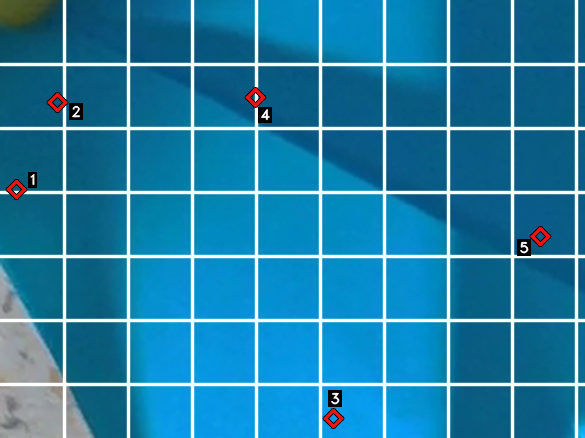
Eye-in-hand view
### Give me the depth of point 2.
Depth: 0.104 m.

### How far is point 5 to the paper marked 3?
About 0.036 m apart.

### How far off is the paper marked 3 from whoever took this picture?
Somewhere near 0.096 m.

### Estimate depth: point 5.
Looks like 0.110 m.

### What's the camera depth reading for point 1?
0.105 m, roughly.

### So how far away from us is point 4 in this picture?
Its depth is about 0.112 m.

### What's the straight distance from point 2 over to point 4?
Somewhere around 0.024 m.

